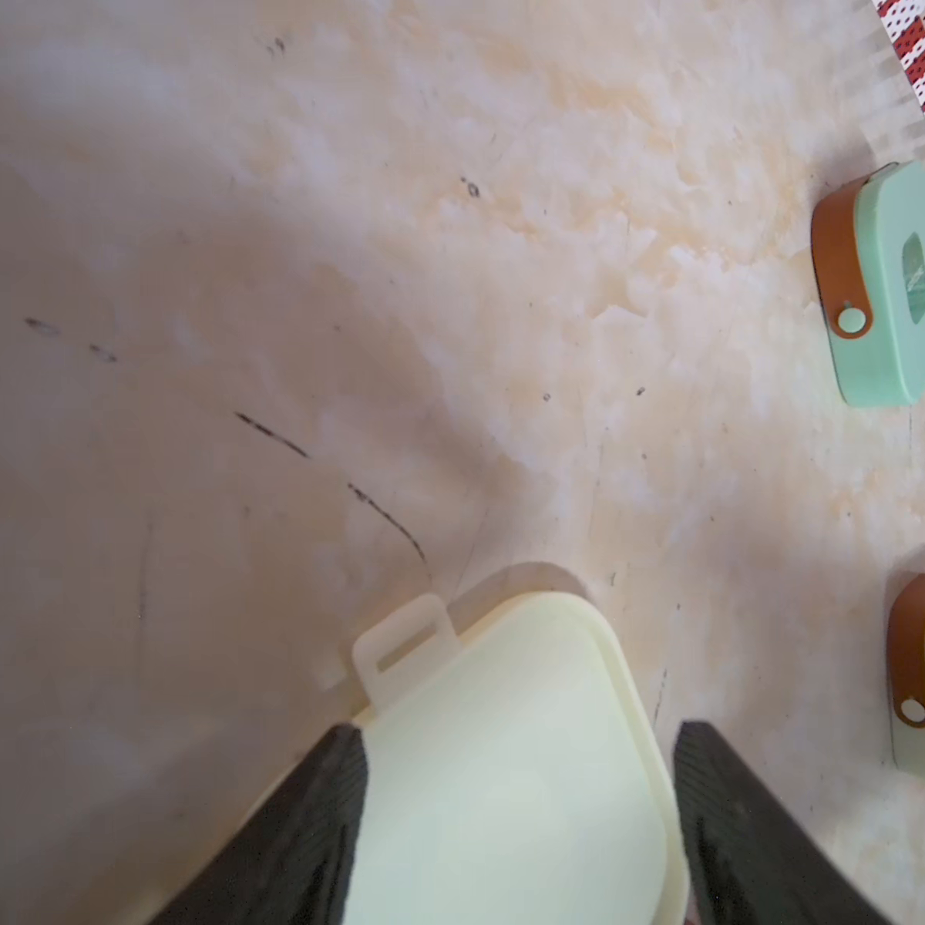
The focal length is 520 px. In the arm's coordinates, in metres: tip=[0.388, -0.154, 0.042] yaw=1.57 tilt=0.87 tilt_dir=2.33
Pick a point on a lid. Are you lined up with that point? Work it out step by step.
Lid: pixel (517, 820)
Going straight down, the gripper lands at: (438, 708)
Offset right in the picture ≈ 0.023 m
Offset up in the picture ≈ -0.031 m
Picture right, in the arm's axes = (cos(yaw), sin(yaw)) = (cos(1.57), sin(1.57)) = (0.001, 1.000)
Picture up, in the arm's axes = (-sin(yaw), cos(yaw)) = (-1.000, 0.001)
Move = offset right × picture right + offset up × picture up = 0.023 × (0.001, 1.000) + (-0.031) × (-1.000, 0.001) = (0.031, 0.023) m
Goal = tip + move = (0.388, -0.154) + (0.031, 0.023) = (0.419, -0.131) m
Length of the move = √(0.031² + 0.023²) = 0.039 m
Lined up (within 0.02 m)? 0.039 ≥ 0.02, so no
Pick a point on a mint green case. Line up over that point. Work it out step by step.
Mint green case: pixel (887, 364)
Going straight down, the gripper lands at: (438, 708)
Offset right in the picture ≈ 0.230 m
Offset up in the picture ≈ 0.104 m
Picture right, in the arm's axes = (cos(yaw), sin(yaw)) = (cos(1.57), sin(1.57)) = (0.001, 1.000)
Picture up, in the arm's axes = (-sin(yaw), cos(yaw)) = (-1.000, 0.001)
Move = offset right × picture right + offset up × picture up = 0.230 × (0.001, 1.000) + 0.104 × (-1.000, 0.001) = (-0.104, 0.230) m
Goal = tip + move = (0.388, -0.154) + (-0.104, 0.230) = (0.284, 0.076) m
Length of the move = √((-0.104)² + 0.230²) = 0.252 m
Lined up already (within 0.02 m)? 0.252 ≥ 0.02, so no
